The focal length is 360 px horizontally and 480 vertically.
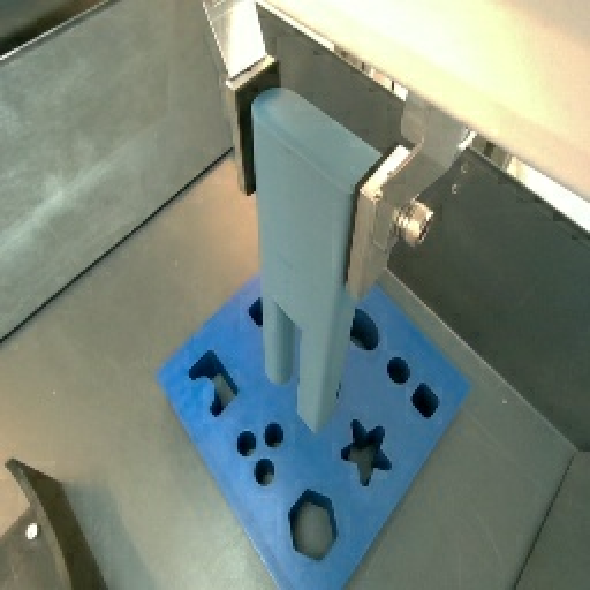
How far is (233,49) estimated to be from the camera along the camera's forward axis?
0.404 feet

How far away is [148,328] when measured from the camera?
1.459ft

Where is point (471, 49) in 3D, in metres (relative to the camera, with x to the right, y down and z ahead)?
(0.035, -0.036, 0.069)

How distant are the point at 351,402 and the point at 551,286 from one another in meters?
0.207

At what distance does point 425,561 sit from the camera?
33.7cm

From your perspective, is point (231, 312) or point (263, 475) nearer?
point (263, 475)

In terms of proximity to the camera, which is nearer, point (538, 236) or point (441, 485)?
point (538, 236)

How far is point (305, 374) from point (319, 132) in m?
0.102

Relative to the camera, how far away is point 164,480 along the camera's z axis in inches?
14.64

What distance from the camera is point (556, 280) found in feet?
1.090

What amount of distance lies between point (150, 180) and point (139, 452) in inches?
11.48

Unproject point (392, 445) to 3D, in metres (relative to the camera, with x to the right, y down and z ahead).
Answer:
(0.097, 0.105, 0.333)

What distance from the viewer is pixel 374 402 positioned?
0.350m

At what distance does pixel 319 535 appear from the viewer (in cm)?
34.6

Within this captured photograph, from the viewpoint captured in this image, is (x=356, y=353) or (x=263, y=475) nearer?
(x=263, y=475)

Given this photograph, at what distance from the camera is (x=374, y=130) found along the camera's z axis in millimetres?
405

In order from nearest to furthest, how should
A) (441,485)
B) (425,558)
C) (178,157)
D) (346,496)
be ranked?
(346,496) < (425,558) < (441,485) < (178,157)

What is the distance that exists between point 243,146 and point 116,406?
34.8 centimetres

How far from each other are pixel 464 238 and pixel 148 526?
0.395m

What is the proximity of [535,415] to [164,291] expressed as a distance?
17.73 inches

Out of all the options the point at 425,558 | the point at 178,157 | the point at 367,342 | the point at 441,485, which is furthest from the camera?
the point at 178,157

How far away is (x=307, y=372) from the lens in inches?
7.48

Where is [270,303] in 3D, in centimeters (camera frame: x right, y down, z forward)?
(-0.9, 0.3, 18.8)
